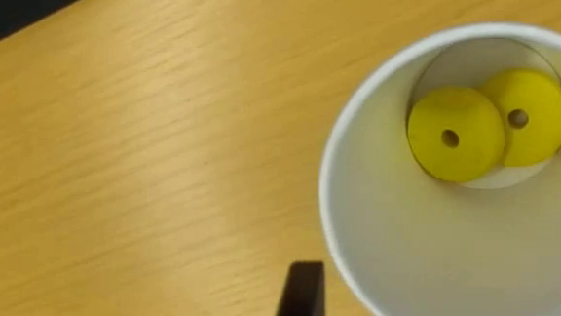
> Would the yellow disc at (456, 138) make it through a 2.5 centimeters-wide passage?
No.
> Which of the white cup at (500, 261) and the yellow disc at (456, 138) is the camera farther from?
yellow disc
